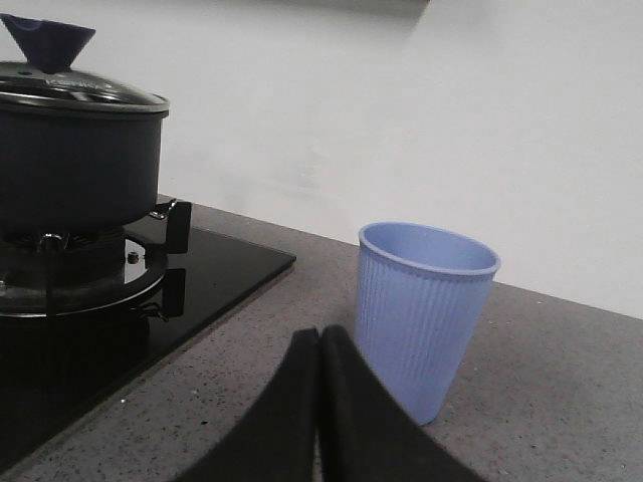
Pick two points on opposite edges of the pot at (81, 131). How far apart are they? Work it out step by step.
Real size ≈ 14.8 cm
Opposite edges: (84, 28), (84, 231)
Size in the image = 231 − 28 = 203 px
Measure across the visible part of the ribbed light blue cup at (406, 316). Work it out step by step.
Real size ≈ 6.6 cm
Opposite edges: (358, 298), (469, 340)
Size in the image = √((469 − 358)² + (340 − 298)²) = 119 px
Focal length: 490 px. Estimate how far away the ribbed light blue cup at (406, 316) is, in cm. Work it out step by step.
Depth = focal length × real size / size in the image = 490 × 6.6 / 119 = 27.2 cm
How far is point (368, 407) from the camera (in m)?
0.075
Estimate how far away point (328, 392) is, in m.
0.088
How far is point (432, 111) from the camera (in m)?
0.552
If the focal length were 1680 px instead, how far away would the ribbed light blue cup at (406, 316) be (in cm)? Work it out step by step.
Depth = focal length × real size / size in the image = 1680 × 6.6 / 119 = 93.2 cm
